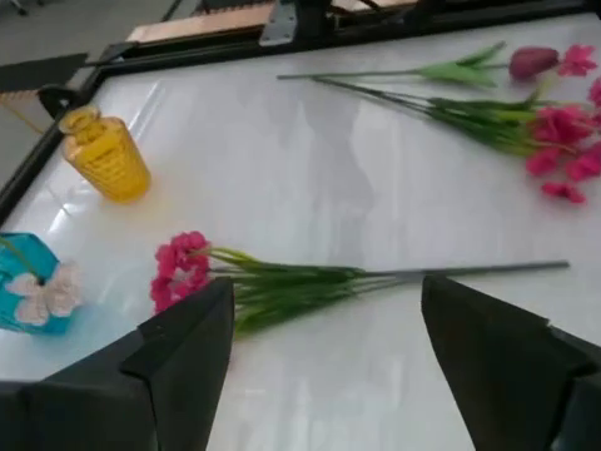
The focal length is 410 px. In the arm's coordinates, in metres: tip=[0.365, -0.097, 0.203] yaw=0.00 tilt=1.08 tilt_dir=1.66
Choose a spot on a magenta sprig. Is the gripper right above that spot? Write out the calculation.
Magenta sprig: pixel (175, 253)
Spot straight below the gripper: below the picture
Offset right in the picture ≈ -0.149 m
Offset up in the picture ≈ 0.177 m
Picture right, in the arm's axes = (cos(yaw), sin(yaw)) = (cos(0.00), sin(0.00)) = (1.000, 0.000)
Picture up, in the arm's axes = (-sin(yaw), cos(yaw)) = (0.000, 1.000)
Move = offset right * picture right + offset up * picture up = -0.149 * (1.000, 0.000) + 0.177 * (0.000, 1.000) = (-0.149, 0.177) m
Goal = tip + move = (0.365, -0.097) + (-0.149, 0.177) = (0.216, 0.080) m
Length of the move = sqrt((-0.149)^2 + 0.177^2) = 0.231 m
Lined up (within 0.02 m)? 0.231 >= 0.02, so no
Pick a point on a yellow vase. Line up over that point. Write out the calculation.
Yellow vase: pixel (105, 153)
Spot straight below the gripper: below the picture
Offset right in the picture ≈ -0.234 m
Offset up in the picture ≈ 0.293 m
Picture right, in the arm's axes = (cos(yaw), sin(yaw)) = (cos(0.00), sin(0.00)) = (1.000, 0.000)
Picture up, in the arm's axes = (-sin(yaw), cos(yaw)) = (0.000, 1.000)
Move = offset right * picture right + offset up * picture up = -0.234 * (1.000, 0.000) + 0.293 * (0.000, 1.000) = (-0.234, 0.293) m
Goal = tip + move = (0.365, -0.097) + (-0.234, 0.293) = (0.131, 0.196) m
Length of the move = sqrt((-0.234)^2 + 0.293^2) = 0.375 m
Lined up to begin with (within 0.02 m)? 0.375 >= 0.02, so no
